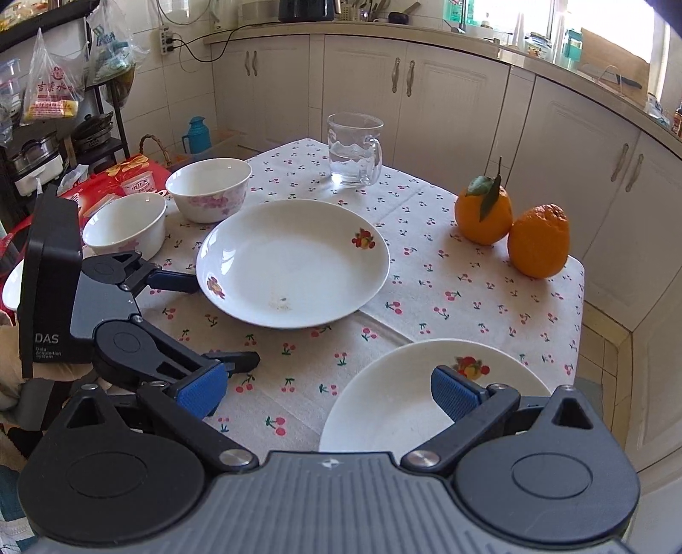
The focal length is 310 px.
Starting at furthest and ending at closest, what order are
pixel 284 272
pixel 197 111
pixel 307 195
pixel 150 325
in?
pixel 197 111
pixel 307 195
pixel 284 272
pixel 150 325

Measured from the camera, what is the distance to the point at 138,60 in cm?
80.6

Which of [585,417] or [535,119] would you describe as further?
[535,119]

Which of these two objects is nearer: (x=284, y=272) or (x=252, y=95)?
(x=284, y=272)

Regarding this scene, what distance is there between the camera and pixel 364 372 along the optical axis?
0.664ft

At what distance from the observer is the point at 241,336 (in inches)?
10.33

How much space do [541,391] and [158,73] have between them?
1952mm

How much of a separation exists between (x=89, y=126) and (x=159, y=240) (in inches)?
51.19

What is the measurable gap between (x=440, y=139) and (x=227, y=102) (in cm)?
127.9

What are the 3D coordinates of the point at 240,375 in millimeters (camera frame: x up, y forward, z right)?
(-65, 236, -70)

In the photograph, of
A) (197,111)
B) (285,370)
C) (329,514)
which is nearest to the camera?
(329,514)

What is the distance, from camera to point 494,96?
2.561 feet

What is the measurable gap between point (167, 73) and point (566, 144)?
73.60 inches

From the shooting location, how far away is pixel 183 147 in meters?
1.503

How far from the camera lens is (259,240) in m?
0.344

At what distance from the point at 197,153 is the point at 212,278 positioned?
1.547m

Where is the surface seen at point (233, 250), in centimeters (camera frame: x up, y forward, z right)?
(4.5, 32.1, -10.2)

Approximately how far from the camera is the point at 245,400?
0.730 feet

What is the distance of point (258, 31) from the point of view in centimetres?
109.7

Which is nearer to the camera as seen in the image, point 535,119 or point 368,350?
point 368,350

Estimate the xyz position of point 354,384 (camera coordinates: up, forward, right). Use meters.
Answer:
(-0.059, 0.198, 0.016)

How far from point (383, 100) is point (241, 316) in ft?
3.719

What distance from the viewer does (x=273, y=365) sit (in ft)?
0.806
